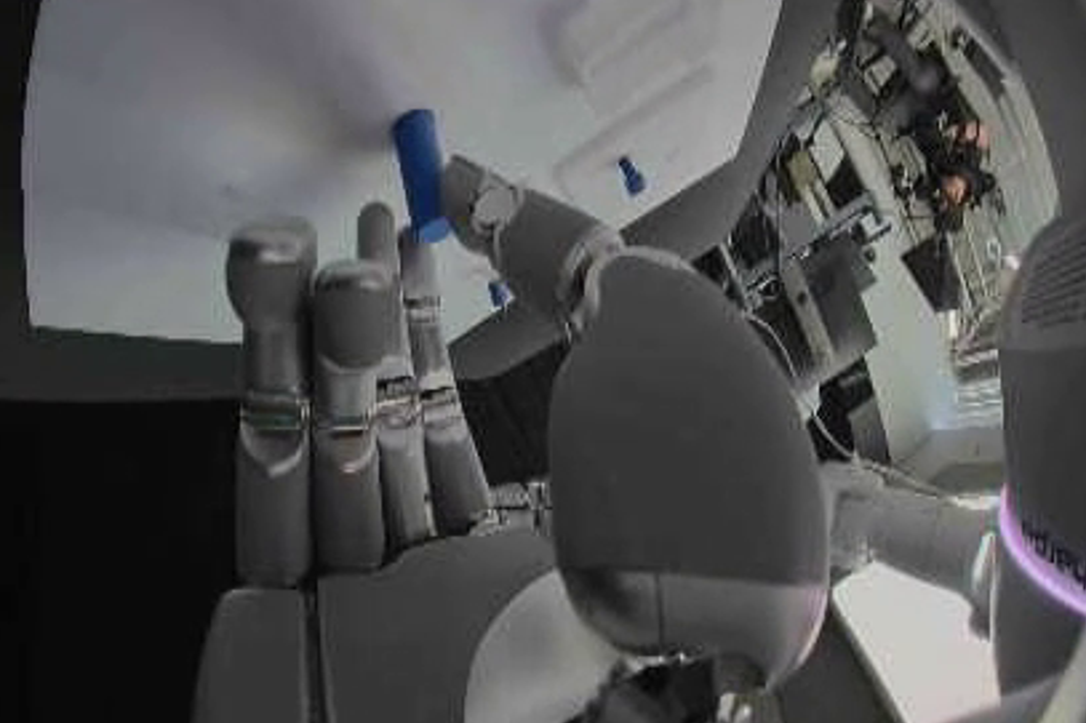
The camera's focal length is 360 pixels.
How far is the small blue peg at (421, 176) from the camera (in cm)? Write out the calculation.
Physical size ≈ 4.4 cm
Opposite edges: (410, 110), (432, 242)
Size in the image = √((432 - 410)² + (242 - 110)²) = 134 px
Distance from the camera = focal length × physical size / size in the image = 360 × 4.4 / 134 = 11.8 cm
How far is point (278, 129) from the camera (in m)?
0.106
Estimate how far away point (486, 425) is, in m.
1.705
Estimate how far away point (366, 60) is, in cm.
10.3
